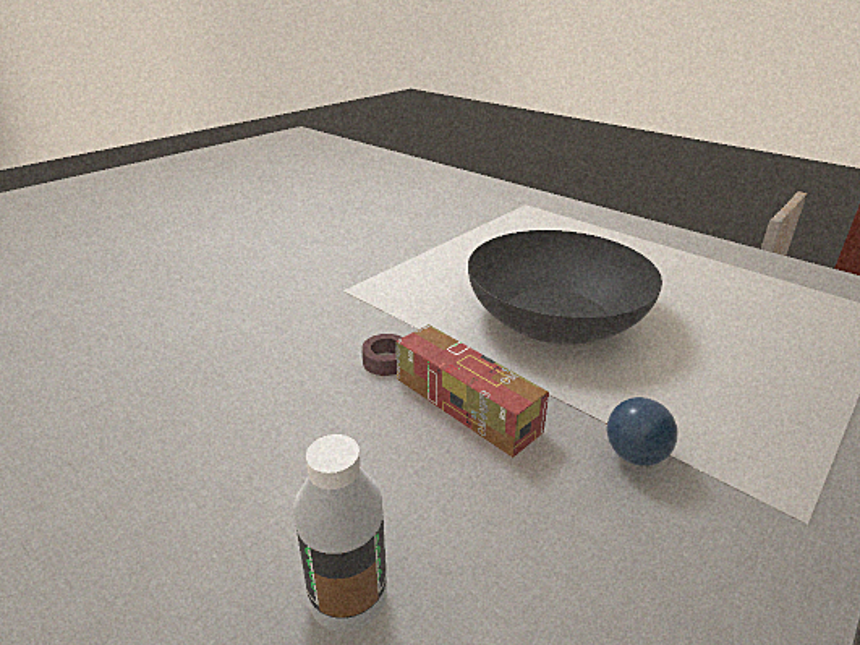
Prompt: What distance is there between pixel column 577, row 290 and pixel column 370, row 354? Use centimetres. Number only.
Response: 29.6

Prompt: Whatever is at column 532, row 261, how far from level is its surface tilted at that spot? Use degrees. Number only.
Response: 50

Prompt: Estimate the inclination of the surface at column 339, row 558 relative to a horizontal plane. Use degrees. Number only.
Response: 90

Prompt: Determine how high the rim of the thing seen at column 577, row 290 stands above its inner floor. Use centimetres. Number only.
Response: 6.3

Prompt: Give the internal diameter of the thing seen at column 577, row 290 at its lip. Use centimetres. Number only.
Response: 21.6

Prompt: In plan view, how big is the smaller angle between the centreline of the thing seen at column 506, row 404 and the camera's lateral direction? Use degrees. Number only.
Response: 46

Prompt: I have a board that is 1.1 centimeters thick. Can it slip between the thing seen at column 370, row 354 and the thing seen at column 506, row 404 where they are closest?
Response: Nope.

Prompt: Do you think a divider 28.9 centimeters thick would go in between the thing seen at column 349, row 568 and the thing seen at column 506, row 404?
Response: Nope.

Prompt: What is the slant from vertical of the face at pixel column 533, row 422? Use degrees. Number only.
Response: 0

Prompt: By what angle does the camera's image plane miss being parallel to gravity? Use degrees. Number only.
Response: 32

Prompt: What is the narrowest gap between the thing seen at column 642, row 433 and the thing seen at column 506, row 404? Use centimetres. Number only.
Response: 5.2

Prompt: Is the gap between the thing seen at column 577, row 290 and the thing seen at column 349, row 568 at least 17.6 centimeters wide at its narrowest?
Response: Yep.

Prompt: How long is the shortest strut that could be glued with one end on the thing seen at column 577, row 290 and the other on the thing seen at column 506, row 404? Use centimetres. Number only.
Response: 6.5

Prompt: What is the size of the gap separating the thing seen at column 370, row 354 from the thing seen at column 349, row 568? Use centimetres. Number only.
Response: 21.4

